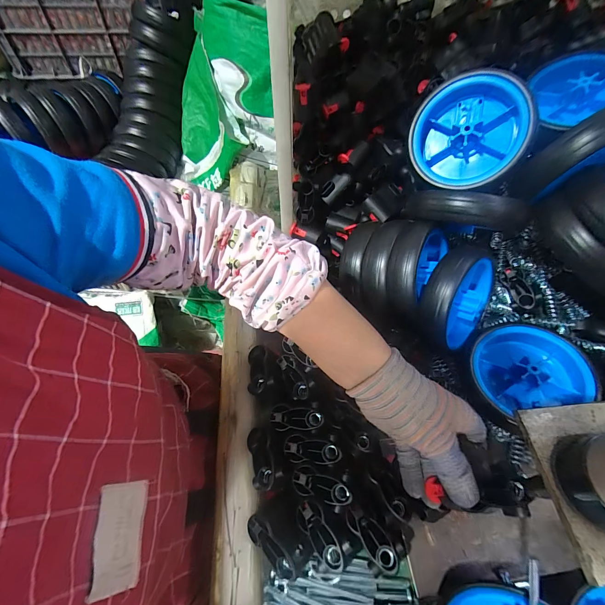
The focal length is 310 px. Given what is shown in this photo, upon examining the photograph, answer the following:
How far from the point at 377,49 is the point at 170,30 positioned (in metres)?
0.477

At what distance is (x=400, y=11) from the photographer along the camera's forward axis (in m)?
0.455

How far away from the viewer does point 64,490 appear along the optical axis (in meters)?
0.194

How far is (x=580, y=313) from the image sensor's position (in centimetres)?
39.8

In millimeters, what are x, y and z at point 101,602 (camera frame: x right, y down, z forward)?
(-130, 194, 198)

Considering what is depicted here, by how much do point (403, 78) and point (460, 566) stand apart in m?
0.626

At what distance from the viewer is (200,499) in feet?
1.132

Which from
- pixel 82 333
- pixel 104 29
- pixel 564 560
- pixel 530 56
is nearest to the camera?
pixel 82 333

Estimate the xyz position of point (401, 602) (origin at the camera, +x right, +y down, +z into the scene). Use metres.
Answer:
(0.095, 0.290, 0.296)

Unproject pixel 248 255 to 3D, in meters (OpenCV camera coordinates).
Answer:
(-0.048, -0.042, 0.274)

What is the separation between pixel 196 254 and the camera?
27.3 centimetres

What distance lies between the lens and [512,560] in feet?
1.018

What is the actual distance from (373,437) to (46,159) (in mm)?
375

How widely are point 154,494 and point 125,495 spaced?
0.080 ft

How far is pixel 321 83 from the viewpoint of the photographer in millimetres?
452

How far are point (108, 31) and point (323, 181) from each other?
70.7 cm

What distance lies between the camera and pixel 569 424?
0.639 feet

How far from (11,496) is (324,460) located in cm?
25.0

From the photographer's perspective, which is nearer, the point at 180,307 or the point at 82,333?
the point at 82,333

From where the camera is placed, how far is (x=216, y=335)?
3.264 feet

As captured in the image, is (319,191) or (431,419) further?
(319,191)

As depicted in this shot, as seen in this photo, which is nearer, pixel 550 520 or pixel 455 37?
pixel 550 520

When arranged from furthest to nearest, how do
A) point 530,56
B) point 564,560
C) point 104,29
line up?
point 104,29 > point 530,56 > point 564,560
